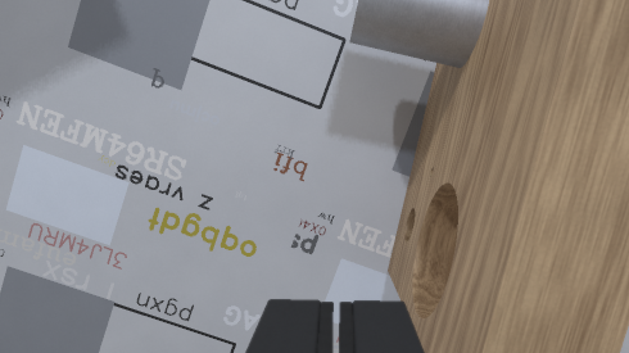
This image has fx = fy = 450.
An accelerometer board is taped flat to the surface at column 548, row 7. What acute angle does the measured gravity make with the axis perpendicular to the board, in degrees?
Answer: 90
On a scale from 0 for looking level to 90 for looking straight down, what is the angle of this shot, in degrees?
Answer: 85
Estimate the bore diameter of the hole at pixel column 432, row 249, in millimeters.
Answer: 51
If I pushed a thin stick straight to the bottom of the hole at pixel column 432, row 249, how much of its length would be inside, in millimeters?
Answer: 15
